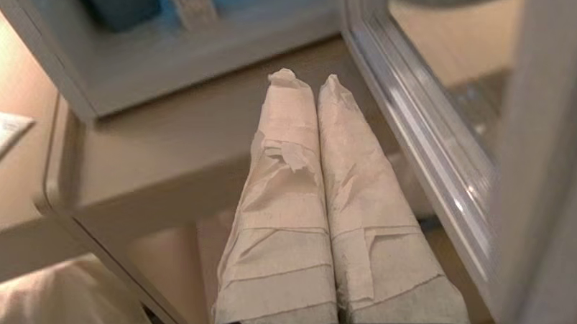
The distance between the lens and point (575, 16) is 0.15 m.
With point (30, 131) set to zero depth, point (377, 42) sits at -0.13 m.
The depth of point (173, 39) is 0.58 m.
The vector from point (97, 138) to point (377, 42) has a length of 0.36 m.
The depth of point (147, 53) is 0.57 m.
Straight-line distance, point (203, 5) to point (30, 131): 0.29 m.
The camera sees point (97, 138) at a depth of 0.57 m.
